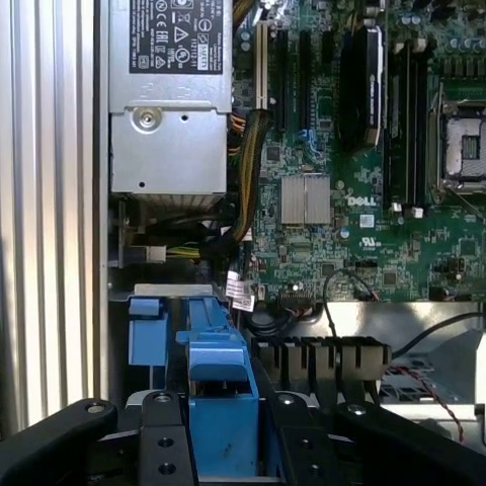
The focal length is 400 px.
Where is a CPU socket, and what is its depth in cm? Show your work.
Position in the image: (470, 136)
Endpoints: (468, 100), (468, 193)
Size in pixels = 193 − 100 = 93 px
Real size ≈ 8.7 cm
Distance = focal length × real size ÷ size in pixels = 400 × 8.7 ÷ 93 = 37.4 cm
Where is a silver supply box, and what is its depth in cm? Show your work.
Position in the image: (170, 55)
Endpoints: (109, 104), (231, 104)
Size in pixels = 231 − 109 = 122 px
Real size ≈ 6.6 cm
Distance = focal length × real size ÷ size in pixels = 400 × 6.6 ÷ 122 = 21.6 cm
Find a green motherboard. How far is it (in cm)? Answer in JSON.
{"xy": [444, 252], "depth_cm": 36.9}
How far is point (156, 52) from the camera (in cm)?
21.4
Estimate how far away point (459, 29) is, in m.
0.363
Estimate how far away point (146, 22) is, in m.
0.213
